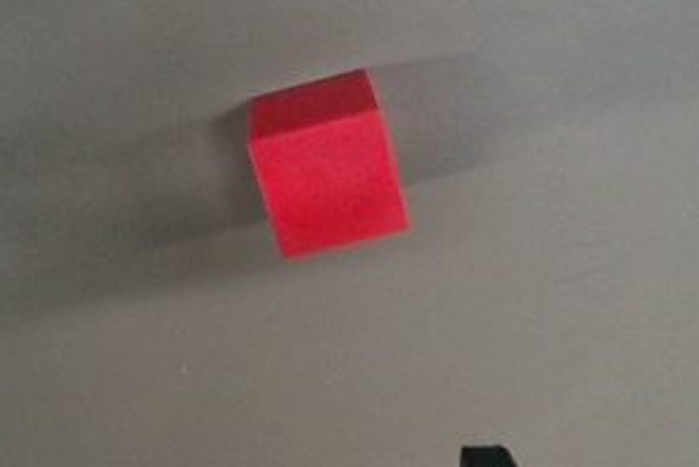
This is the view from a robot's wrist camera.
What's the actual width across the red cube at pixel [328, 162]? Roughly 0.036 m.
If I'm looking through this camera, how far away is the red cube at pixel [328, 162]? The depth is 0.240 m.
